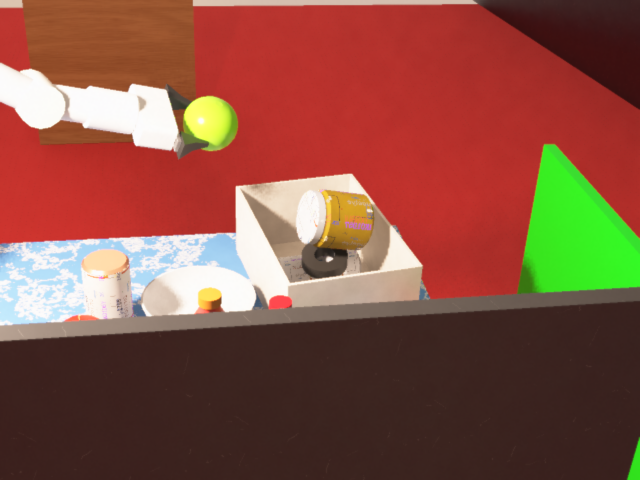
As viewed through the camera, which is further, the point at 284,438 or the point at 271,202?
the point at 271,202

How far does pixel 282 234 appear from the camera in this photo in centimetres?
156.0

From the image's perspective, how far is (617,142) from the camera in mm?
4098

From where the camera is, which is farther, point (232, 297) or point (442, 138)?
point (442, 138)

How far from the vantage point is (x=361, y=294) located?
1.295m

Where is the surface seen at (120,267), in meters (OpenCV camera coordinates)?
(-0.276, 0.038, 1.266)

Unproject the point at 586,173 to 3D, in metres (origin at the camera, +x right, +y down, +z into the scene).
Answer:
(1.109, -0.277, 3.812)

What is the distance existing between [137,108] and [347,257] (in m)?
0.383

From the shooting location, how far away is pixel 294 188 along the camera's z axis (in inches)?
59.90

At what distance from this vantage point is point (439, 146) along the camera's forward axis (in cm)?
398.4

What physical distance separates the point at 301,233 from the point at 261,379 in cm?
67.1

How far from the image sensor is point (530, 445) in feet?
2.661

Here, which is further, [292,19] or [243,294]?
[292,19]

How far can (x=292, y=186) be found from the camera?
151.8cm

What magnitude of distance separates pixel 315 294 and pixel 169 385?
570 mm

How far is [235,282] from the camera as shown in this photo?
4.595 ft

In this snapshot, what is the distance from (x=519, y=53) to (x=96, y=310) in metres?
4.217

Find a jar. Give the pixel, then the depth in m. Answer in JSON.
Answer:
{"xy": [335, 219], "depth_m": 1.342}

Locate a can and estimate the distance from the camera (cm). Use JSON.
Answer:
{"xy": [107, 284], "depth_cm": 126.2}
